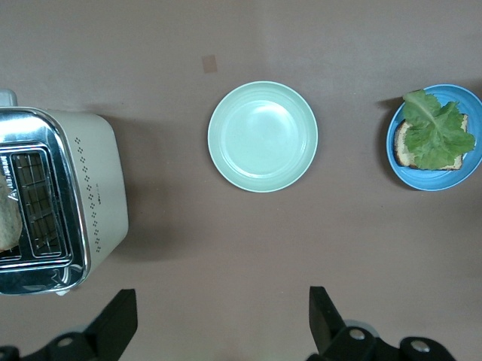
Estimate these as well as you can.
[request] After a vertical flip of this frame, where would the toaster seen at (61, 171) appear: right or left?
[reply] Left
[request] If the toaster seen at (61, 171) had to be moved to sit on the centre marker, should it go right or left?
[reply] Right
